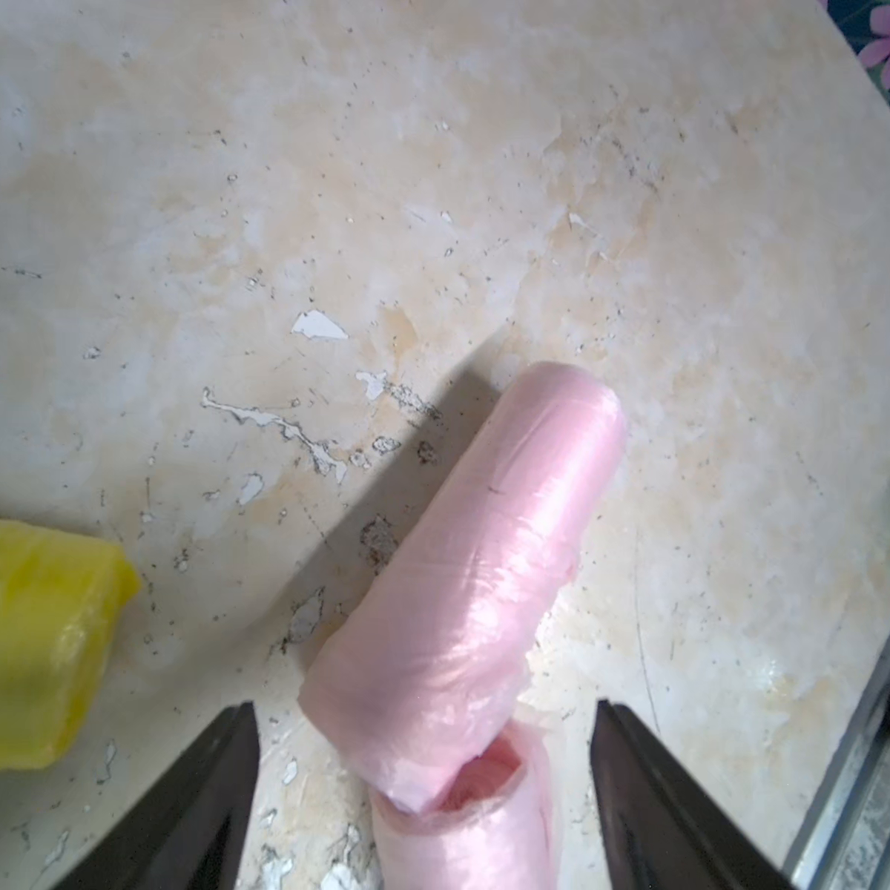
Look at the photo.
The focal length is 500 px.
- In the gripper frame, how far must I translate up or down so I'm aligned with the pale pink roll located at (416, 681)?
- 2.6 cm down.
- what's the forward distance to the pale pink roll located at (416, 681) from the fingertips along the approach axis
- 3.2 cm.
